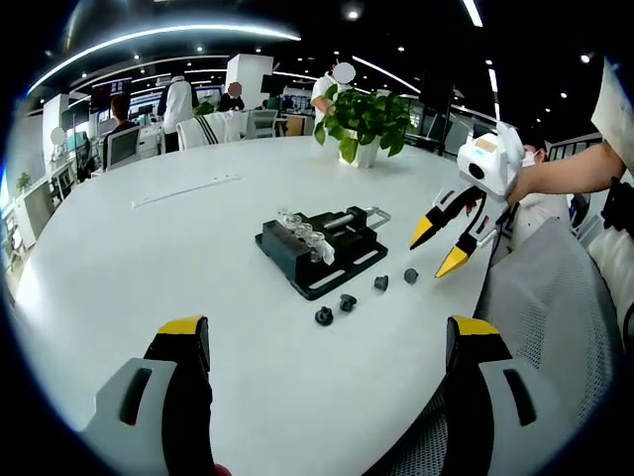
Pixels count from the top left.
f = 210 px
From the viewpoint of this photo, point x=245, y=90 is 414.3cm away.
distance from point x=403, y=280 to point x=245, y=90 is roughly 565.6cm
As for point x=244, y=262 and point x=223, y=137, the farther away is point x=223, y=137.
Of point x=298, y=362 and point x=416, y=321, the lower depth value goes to point x=298, y=362.
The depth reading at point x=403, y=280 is 26.3cm.
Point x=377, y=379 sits 14.7cm from the camera.
